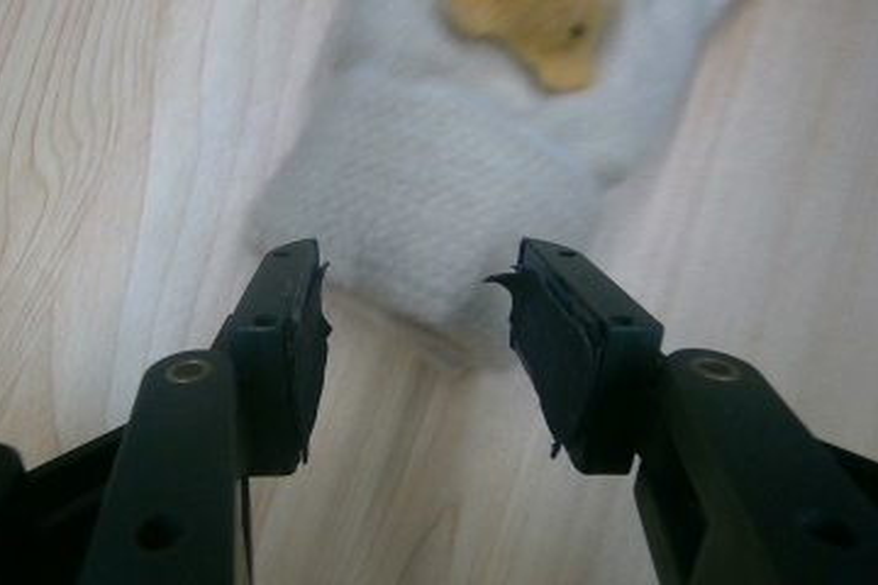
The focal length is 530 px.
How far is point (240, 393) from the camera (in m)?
0.08
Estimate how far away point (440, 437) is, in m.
0.15
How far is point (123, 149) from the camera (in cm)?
16.6
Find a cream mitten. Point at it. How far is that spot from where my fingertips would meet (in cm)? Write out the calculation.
Where the fingertips would meet: pixel (430, 302), depth ≈ 11.2 cm
Cream mitten: pixel (449, 162), depth ≈ 14.4 cm
Ahead = object depth - fingertip depth = 14.4 - 11.2 = 3.2 cm
Right of the fingertips ≈ 0.8 cm
Down from the fingertips ≈ -3.8 cm
Distance = √(ahead² + right² + down²) = √(3.2² + 0.8² + (-3.8)²) = 5.0 cm
